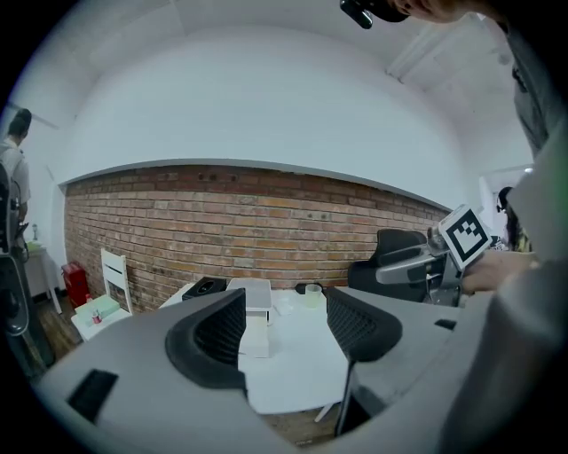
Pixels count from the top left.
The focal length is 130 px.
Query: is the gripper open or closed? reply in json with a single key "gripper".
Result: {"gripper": "open"}
Query: distance camera the box at pixel [255, 295]
Give it in millimetres.
Result: 516 millimetres
Query: What distance is the spot at pixel [274, 277] from the camera at? Give it in millimetres.
Result: 730 millimetres
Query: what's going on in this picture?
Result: a fisheye view past a gripper's black ridged fingers shows a white table with a few items on it, in front of a brick wall, with people at the edges of the room.
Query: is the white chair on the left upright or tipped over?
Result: upright
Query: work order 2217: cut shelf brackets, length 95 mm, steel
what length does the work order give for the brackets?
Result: 95 mm
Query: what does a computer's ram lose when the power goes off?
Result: the data stored in it
